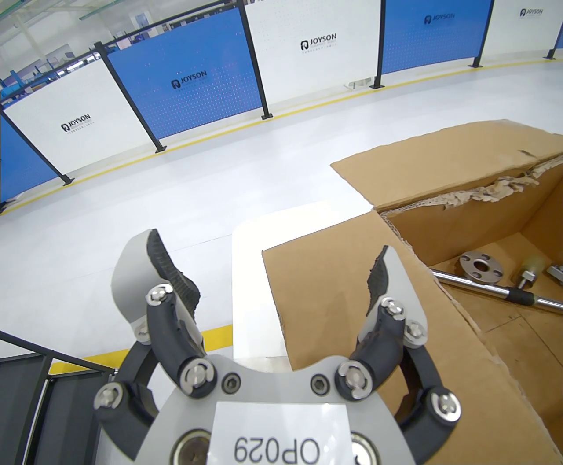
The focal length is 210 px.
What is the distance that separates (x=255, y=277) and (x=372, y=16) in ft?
10.08

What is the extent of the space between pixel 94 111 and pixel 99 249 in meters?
1.68

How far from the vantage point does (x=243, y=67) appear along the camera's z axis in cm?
215.2

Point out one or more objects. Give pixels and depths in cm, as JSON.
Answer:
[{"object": "round flange", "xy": [481, 266], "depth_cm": 29.1}]

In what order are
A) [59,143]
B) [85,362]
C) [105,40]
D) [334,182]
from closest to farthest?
[85,362], [334,182], [105,40], [59,143]

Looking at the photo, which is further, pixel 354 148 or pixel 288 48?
pixel 288 48

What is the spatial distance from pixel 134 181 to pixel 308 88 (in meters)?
2.20

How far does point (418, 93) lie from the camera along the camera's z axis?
7.307 ft

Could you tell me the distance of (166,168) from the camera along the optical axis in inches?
85.40

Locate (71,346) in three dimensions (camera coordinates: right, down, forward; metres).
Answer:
(-1.155, 0.628, 1.120)

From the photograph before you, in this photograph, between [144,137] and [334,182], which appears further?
[144,137]

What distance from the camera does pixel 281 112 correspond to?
2.51 m

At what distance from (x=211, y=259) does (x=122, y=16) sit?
8.279 feet

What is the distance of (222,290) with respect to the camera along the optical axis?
1148mm

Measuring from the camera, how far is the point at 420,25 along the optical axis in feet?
6.90

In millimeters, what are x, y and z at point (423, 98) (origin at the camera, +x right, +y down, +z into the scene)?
(1588, -1466, 2114)

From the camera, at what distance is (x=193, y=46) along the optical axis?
1953mm

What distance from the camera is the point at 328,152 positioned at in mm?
1768
